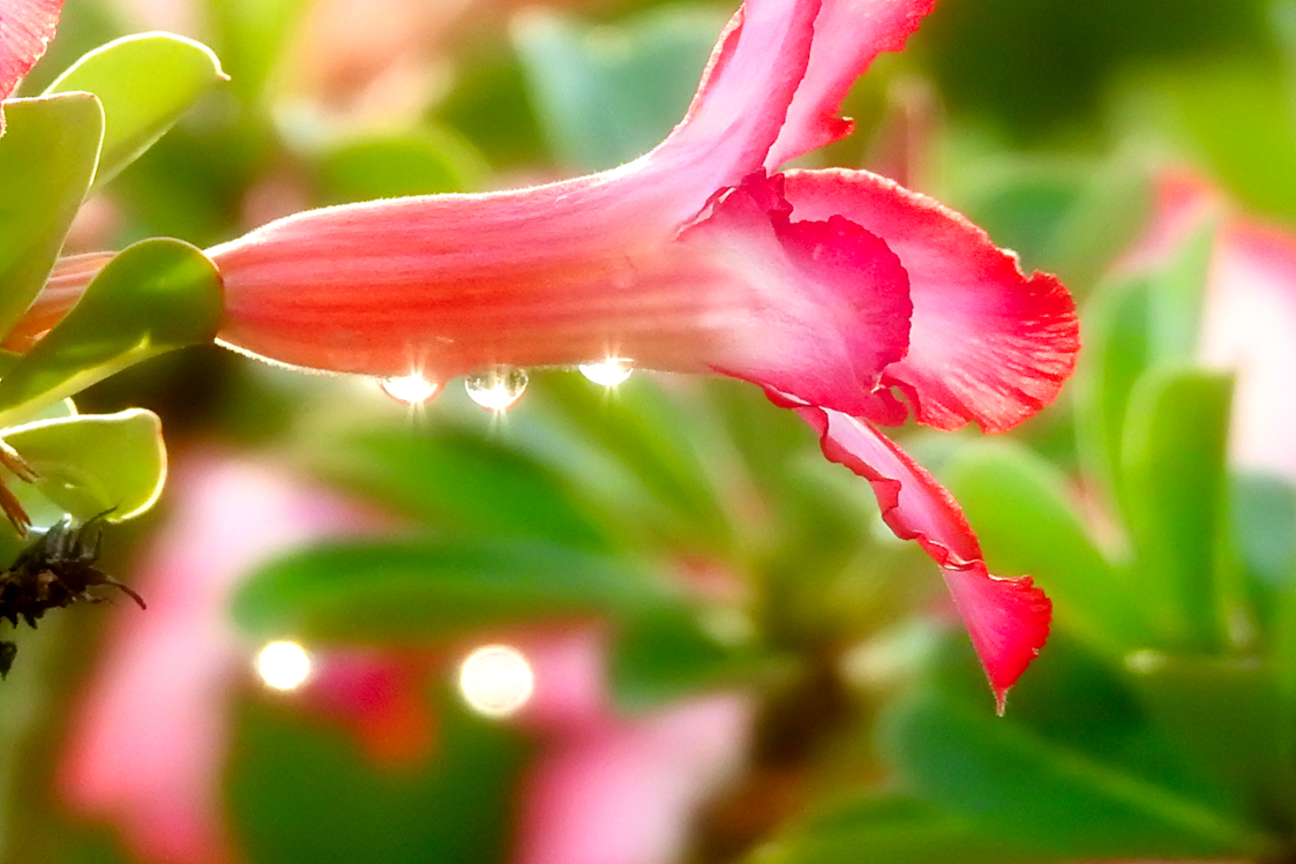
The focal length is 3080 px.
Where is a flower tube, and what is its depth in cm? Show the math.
Position in the image: (721, 243)
Edges: (219, 257), (1054, 280)
Apparent size = sqrt((1054 - 219)**2 + (280 - 257)**2) = 835 px
Physical size ~ 5.3 cm
Distance from the camera = focal length * physical size / apparent size = 3080 * 5.3 / 835 = 19.5 cm
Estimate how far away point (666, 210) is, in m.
0.198
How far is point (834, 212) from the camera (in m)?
0.194
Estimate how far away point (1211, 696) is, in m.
0.235
